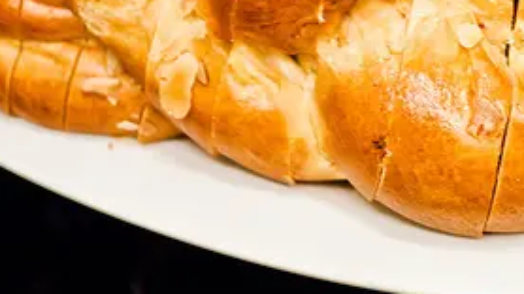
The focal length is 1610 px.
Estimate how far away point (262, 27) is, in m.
0.463
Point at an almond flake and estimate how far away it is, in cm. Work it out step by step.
Pixel: (178, 85)
Edge pixels: (174, 117), (183, 53)
Apparent span = sqrt((183 - 174)^2 + (117 - 53)^2) = 65 px
Actual span: about 1.9 cm
Distance = focal length * actual span / apparent span = 1610 * 1.9 / 65 = 47.1 cm
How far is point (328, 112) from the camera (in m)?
0.467
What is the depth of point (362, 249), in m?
0.465
